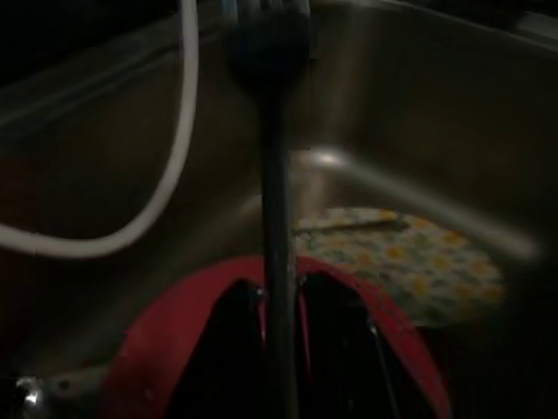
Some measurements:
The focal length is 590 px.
The distance between the lens and the spot at <173, 20> is 40.7 cm.
The depth at the spot at <408, 299> is 47.3 cm.
The direct distance between the spot at <318, 135> and the spot at <408, 299> works out to 20.2 cm.
